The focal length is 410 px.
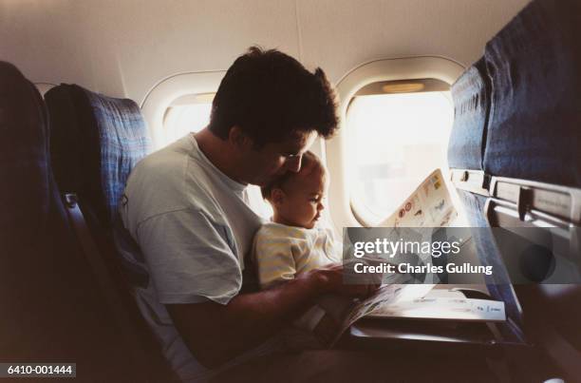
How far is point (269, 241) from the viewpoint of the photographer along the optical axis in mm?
1096

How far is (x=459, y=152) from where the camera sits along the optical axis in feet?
3.78

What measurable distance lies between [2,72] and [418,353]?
984mm

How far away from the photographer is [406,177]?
176cm

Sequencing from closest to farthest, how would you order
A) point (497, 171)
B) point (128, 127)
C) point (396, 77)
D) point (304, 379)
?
1. point (497, 171)
2. point (304, 379)
3. point (128, 127)
4. point (396, 77)

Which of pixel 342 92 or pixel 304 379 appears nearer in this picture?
pixel 304 379

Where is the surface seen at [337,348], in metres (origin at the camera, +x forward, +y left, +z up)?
(0.99, -0.11, -0.38)

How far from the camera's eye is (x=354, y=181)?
167 centimetres

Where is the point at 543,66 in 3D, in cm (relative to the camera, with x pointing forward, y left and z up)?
(59, -37, 18)

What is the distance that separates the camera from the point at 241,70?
40.7 inches

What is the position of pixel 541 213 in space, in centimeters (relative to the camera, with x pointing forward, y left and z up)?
(62, -38, -3)

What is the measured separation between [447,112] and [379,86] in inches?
12.1

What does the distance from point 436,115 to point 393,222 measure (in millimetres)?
642

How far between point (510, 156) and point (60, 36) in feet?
5.42

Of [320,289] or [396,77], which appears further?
[396,77]

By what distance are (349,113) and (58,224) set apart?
1.14m

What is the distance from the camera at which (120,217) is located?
3.18 feet

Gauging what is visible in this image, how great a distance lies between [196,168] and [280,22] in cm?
78

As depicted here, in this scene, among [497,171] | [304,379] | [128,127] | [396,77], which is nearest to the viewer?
[497,171]

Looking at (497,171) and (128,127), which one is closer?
(497,171)

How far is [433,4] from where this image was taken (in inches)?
55.5

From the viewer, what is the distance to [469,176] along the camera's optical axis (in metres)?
1.06

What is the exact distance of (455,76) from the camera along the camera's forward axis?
1456 millimetres
